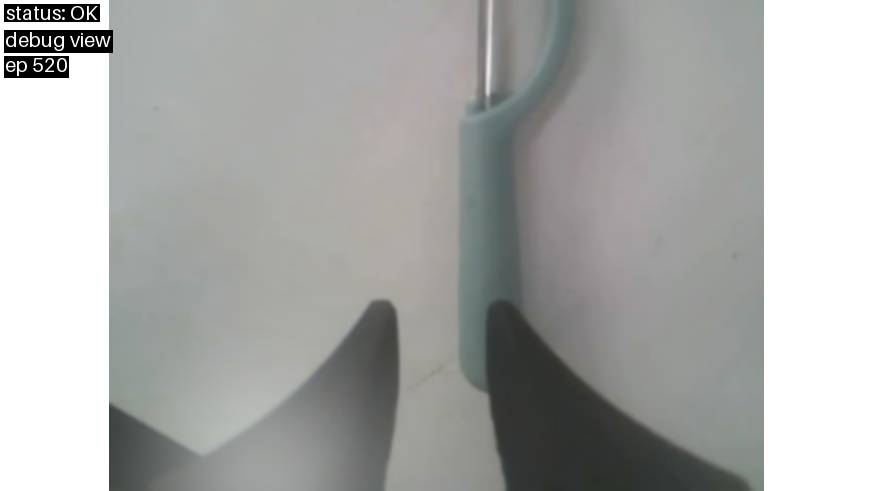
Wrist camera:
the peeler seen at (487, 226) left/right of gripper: right
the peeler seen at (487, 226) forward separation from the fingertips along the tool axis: 2 inches
